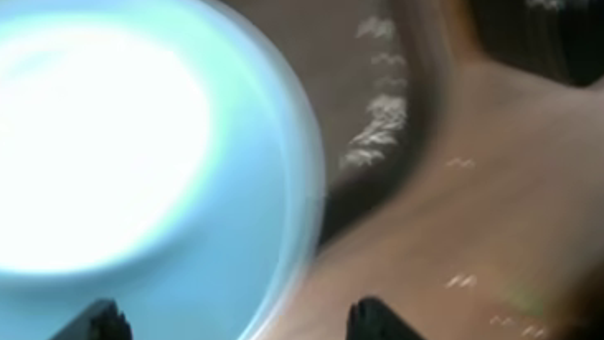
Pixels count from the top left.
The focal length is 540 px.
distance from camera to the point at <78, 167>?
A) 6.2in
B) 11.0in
A
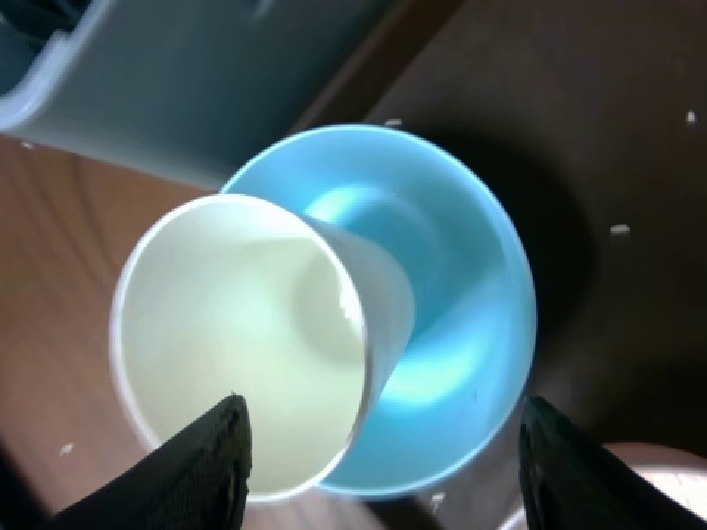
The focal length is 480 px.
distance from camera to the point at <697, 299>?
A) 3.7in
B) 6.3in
B
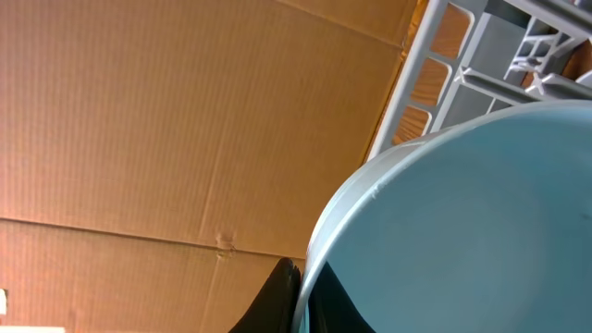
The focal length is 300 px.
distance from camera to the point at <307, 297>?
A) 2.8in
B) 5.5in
A
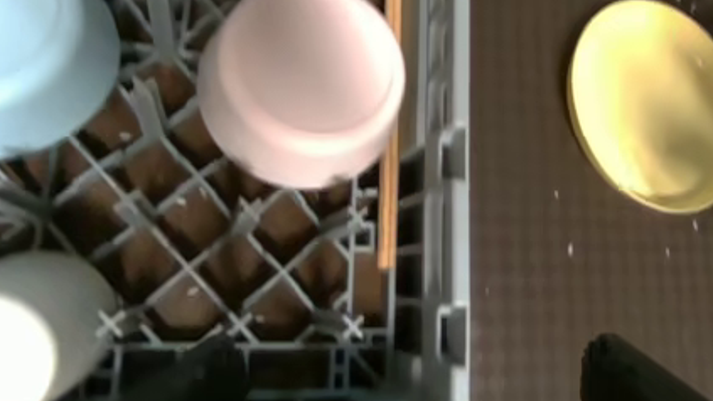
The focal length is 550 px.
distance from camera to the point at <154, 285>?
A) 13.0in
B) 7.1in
A
